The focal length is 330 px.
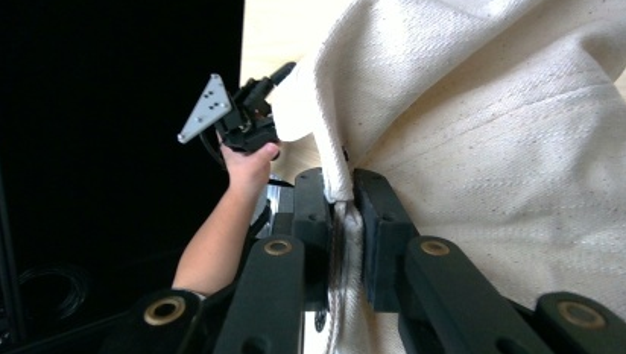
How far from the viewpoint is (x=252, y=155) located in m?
0.471

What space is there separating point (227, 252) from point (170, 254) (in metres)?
0.979

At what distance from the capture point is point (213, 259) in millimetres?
512

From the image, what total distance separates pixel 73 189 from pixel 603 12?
1316mm

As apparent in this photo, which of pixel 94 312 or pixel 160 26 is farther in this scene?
pixel 94 312

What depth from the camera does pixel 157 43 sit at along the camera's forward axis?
104.7 centimetres

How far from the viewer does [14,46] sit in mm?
873

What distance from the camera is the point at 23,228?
104.3cm

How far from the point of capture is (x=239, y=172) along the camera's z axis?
489 mm

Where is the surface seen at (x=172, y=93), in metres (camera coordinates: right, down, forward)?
(-0.485, -0.289, 1.129)

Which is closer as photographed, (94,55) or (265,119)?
(265,119)

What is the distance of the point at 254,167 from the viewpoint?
48.4 centimetres

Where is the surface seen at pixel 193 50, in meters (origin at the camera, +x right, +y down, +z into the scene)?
(-0.406, -0.430, 1.113)

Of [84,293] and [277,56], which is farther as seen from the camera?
[84,293]

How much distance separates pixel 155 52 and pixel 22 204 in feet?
2.080

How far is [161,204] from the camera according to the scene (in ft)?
4.143

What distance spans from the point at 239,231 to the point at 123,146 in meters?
0.808

